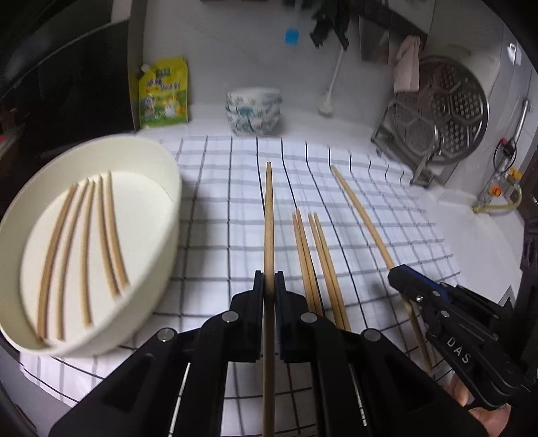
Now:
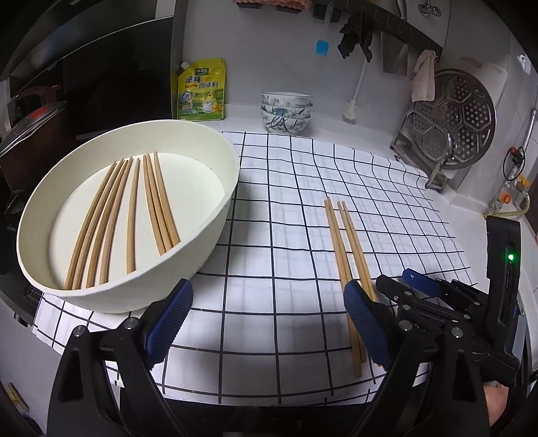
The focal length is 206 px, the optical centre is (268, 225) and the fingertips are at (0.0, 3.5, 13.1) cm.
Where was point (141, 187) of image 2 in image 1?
[94, 215]
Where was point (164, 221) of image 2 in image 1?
[114, 256]
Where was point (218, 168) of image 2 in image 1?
[168, 189]
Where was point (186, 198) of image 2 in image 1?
[136, 227]
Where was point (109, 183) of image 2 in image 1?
[67, 211]
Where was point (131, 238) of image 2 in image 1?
[84, 280]
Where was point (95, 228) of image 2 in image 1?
[56, 265]
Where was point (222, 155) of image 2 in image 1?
[169, 174]
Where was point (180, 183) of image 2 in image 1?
[131, 207]
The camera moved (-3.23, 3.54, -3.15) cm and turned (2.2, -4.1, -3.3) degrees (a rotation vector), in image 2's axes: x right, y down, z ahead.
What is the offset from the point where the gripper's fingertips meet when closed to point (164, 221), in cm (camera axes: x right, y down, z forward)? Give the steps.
Match in image 1: (114, 256)
Lens distortion: too large to triangulate
Estimated depth ≈ 20.4 cm
Right of the camera ≈ -11.3 cm
Down from the camera ≈ -0.5 cm
From the fingertips = (right, down, depth) − fingertips = (-11.3, -0.5, 20.4) − (0.0, 3.5, 13.1) = (-11.3, -4.0, 7.3) cm
Would the fingertips close on that exact spot? no
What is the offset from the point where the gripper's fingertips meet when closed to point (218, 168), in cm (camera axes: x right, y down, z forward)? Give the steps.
Match in image 1: (168, 189)
Lens distortion: too large to triangulate
Estimated depth ≈ 26.5 cm
Right of the camera ≈ -6.8 cm
Down from the camera ≈ -7.6 cm
From the fingertips = (right, down, depth) − fingertips = (-6.8, -7.6, 26.5) − (0.0, 3.5, 13.1) = (-6.8, -11.1, 13.4) cm
Would the fingertips close on that exact spot? no
